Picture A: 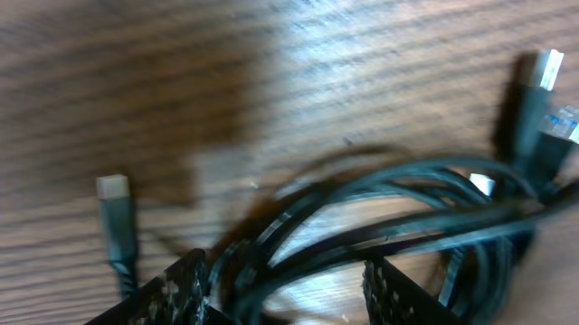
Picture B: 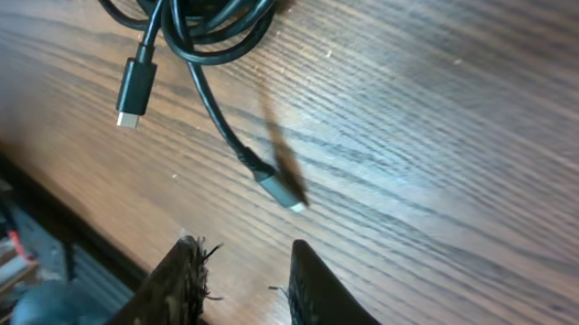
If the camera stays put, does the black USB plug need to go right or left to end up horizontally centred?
Right.
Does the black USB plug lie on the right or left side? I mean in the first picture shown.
Left.
